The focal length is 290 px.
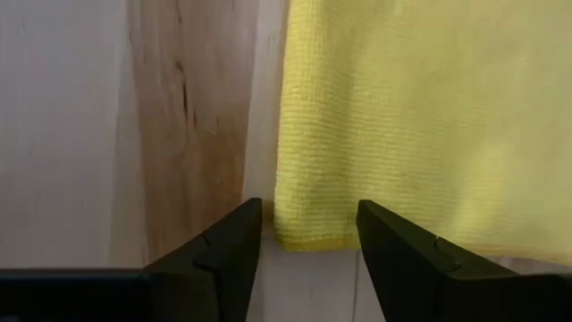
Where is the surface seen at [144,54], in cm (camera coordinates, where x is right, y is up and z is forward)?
(-5.1, 3.9, 10.2)

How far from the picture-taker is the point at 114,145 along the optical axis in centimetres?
10.2

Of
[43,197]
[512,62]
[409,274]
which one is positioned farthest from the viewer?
[512,62]

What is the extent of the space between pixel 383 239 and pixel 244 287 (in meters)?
0.041

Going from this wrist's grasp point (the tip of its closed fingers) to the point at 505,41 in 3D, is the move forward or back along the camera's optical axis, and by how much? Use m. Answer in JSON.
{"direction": "forward", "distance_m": 0.024}

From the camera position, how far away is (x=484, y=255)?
5.29 inches

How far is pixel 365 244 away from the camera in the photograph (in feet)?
0.311

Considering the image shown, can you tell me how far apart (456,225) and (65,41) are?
167mm

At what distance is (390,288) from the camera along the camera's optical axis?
7.9cm

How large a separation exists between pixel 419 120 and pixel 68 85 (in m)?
0.133

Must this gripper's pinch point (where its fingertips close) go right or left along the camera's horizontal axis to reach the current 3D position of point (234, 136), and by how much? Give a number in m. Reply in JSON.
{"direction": "left", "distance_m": 0.031}

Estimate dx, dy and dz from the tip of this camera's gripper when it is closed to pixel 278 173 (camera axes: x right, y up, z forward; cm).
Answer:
(-1.4, 1.6, -0.2)

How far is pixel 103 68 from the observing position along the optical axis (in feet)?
0.325

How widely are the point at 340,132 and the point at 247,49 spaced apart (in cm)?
4.8

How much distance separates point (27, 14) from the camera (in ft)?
0.305

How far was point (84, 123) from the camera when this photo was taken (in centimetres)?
9.9

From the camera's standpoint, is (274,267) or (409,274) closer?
(409,274)

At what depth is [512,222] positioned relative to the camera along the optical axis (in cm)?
13.6

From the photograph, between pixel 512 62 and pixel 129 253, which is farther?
pixel 512 62

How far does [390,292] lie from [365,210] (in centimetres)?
2.6

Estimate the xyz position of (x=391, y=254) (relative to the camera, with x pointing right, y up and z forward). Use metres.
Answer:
(0.028, -0.024, 0.078)

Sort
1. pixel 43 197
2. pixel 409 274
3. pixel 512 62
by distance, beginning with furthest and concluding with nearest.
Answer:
pixel 512 62 → pixel 43 197 → pixel 409 274

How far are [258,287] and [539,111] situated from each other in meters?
0.156

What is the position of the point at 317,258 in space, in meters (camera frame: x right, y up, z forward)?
(0.013, -0.040, 0.123)

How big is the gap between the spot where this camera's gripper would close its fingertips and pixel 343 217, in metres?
0.013

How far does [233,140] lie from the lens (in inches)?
4.37
